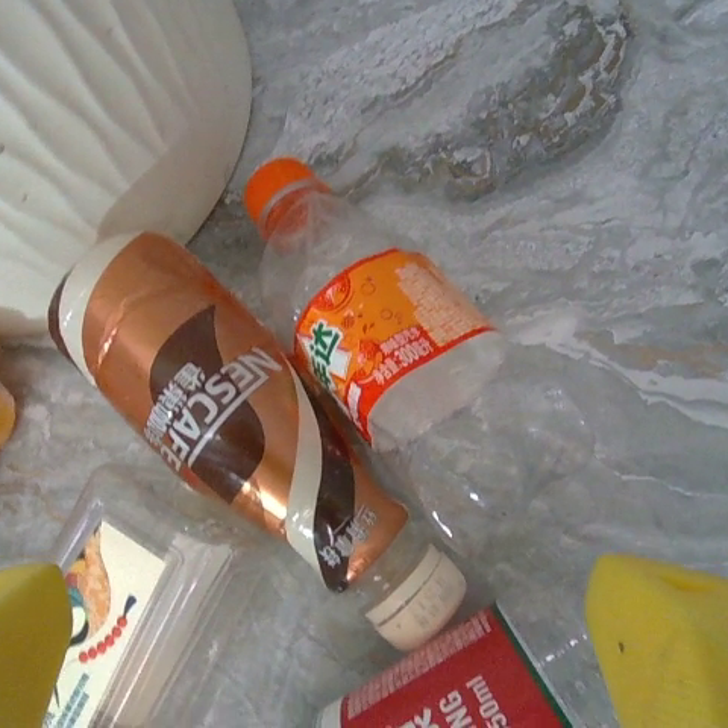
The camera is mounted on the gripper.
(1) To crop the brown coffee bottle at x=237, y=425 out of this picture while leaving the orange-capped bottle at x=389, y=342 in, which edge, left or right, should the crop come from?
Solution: left
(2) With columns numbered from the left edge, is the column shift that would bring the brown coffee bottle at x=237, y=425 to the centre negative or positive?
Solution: positive
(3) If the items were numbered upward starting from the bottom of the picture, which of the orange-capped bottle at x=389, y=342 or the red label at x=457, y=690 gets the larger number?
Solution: the orange-capped bottle
